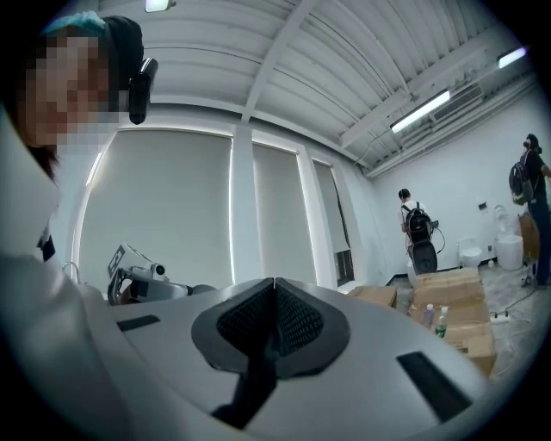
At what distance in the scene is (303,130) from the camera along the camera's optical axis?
5.436 ft

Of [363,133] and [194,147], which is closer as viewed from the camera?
[194,147]

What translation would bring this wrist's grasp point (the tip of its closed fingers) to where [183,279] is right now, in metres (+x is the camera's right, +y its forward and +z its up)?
(-0.751, 0.752, -0.462)

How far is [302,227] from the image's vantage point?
5.195ft

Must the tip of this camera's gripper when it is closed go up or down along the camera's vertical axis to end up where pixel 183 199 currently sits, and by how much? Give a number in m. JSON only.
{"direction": "up", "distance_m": 0.206}

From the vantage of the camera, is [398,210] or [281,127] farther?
[398,210]

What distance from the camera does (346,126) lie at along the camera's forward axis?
5.807ft

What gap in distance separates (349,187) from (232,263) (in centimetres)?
215.6

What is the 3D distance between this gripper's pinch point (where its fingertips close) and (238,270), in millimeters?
977

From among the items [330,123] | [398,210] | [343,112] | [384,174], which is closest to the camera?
[343,112]

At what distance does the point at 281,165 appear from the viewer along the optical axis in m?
1.709

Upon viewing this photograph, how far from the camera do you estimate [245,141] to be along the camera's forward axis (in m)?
1.369

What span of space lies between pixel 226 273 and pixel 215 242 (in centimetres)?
29.3

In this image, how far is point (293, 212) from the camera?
1.574 m

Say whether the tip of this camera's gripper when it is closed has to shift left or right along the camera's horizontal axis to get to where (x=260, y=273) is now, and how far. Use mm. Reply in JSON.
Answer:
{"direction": "left", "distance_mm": 134}

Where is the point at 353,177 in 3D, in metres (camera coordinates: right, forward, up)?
(1.509, 2.307, 0.759)

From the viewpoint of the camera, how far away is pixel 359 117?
157.8 cm

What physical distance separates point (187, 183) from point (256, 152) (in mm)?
916

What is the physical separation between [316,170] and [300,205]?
34.42 inches

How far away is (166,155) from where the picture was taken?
3.352 ft

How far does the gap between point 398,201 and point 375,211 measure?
642 millimetres

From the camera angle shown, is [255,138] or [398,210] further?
[398,210]

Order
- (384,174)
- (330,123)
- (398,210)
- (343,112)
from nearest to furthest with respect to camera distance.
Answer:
1. (343,112)
2. (330,123)
3. (398,210)
4. (384,174)

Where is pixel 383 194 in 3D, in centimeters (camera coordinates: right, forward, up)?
(254.4, 258.0, 52.5)

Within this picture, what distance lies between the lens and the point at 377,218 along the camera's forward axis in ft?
7.742

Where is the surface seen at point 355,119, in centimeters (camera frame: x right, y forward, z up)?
(126.5, 160.8, 155.8)

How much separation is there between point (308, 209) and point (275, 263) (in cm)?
83.3
